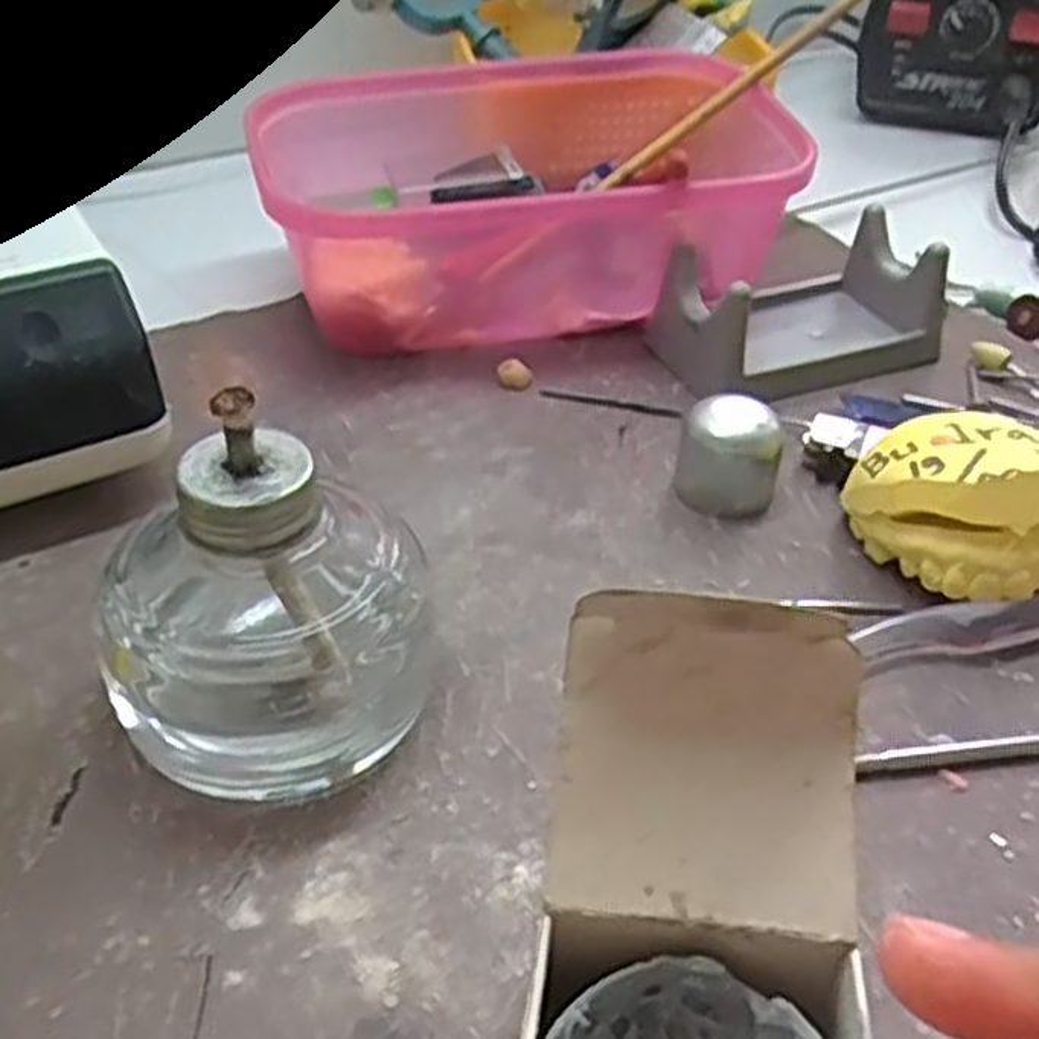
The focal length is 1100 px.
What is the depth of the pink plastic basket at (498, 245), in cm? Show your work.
Opposite edges: (260, 202), (817, 147)
Physical size ≈ 21.2 cm
Size in the image = √((817 − 260)² + (202 − 147)²) = 560 px
Depth = focal length × physical size / size in the image = 1100 × 21.2 / 560 = 41.6 cm
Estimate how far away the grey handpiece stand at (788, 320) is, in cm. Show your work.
Opposite edges: (645, 340), (946, 277)
Physical size ≈ 11.0 cm
Size in the image = √((946 − 645)² + (340 − 277)²) = 308 px
Depth = focal length × physical size / size in the image = 1100 × 11.0 / 308 = 39.3 cm
